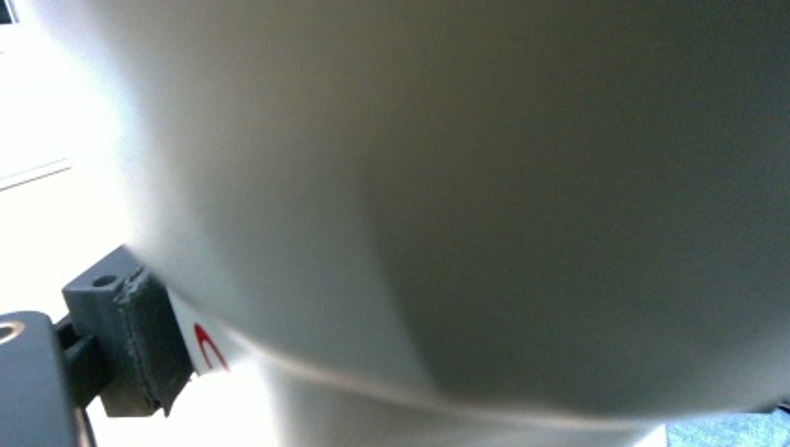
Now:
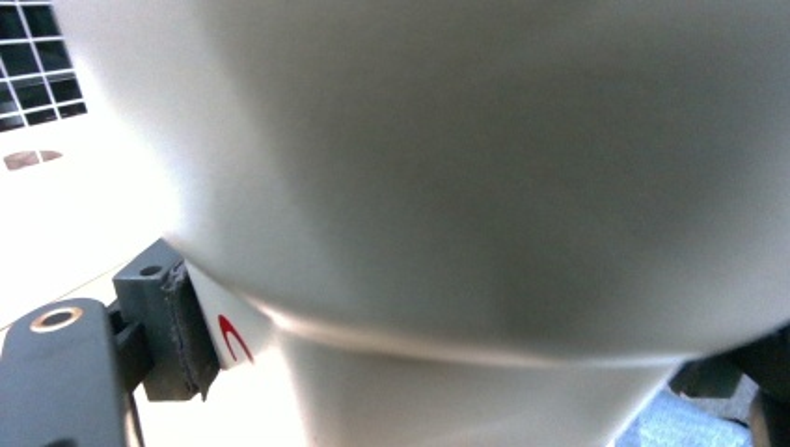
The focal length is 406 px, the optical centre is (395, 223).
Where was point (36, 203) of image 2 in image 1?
out of view
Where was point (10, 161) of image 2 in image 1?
out of view
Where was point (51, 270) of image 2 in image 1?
out of view
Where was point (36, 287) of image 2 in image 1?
out of view
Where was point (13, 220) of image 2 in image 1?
out of view
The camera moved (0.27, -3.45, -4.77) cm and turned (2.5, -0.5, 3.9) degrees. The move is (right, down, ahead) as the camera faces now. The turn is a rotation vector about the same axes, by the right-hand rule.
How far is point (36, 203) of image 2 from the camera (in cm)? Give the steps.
Match in image 1: out of view, so can't triangulate
Estimated depth ≈ 29.1 cm
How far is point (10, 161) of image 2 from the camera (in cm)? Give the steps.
Match in image 1: out of view, so can't triangulate
Estimated depth ≈ 37.1 cm
